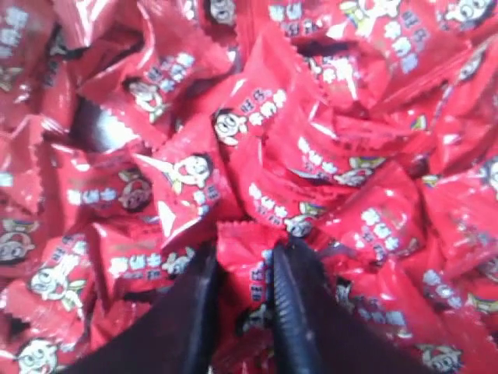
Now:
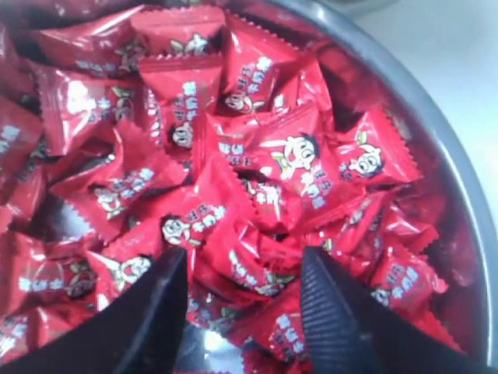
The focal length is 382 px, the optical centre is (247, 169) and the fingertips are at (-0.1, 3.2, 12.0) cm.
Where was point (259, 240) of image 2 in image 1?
[335, 120]
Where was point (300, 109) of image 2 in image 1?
out of view
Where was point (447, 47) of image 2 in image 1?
out of view
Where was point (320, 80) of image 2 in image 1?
out of view
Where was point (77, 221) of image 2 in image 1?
[118, 129]
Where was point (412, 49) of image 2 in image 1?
out of view
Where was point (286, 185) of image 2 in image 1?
[364, 45]
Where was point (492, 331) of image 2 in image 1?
out of view
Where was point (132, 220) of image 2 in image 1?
[180, 123]
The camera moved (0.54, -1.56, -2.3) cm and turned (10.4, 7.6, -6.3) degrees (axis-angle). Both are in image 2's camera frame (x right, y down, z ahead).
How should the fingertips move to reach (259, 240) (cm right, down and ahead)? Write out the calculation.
In image 1: (335, 120)
Lens distortion: small
With the camera's turn undone = (335, 120) rotated by (-10.4, -7.6, 6.3) degrees = (284, 197)
Shift in y = 197 - 240 = -43 px
Pixels from centre = 197 - 169 = 28 px
Depth = (focal length * move down - pixels from centre * move ahead) / shift = (382 * (-1.56) - 28 * (-2.3)) / (-43) = (-595.92 - (-64.4)) / (-43) = -531.52 / (-43) = 12.4 cm
Right of the camera = (x - centre x) * depth / focal length = (259 - 247) * 12.4 / 382 = 0.4 cm
Down from the camera = (y - centre y) * depth / focal length = (240 - 169) * 12.4 / 382 = 2.3 cm
From the fingertips = (right, down, depth) - fingertips = (0.4, 2.3, 12.4) - (-0.1, 3.2, 12.0) = (0.5, -0.9, 0.4) cm
Between the fingers? maybe
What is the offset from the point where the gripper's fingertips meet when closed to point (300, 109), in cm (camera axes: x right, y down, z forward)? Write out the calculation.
In image 1: out of view, so can't triangulate
Depth by eye ~ 13.3 cm
Right of the camera = (x - centre x) * depth / focal length = (300 - 247) * 13.3 / 382 = 1.8 cm
Down from the camera = (y - centre y) * depth / focal length = (109 - 169) * 13.3 / 382 = -2.1 cm
From the fingertips = (right, down, depth) - fingertips = (1.8, -2.1, 13.3) - (-0.1, 3.2, 12.0) = (1.9, -5.3, 1.3) cm
Between the fingers? no
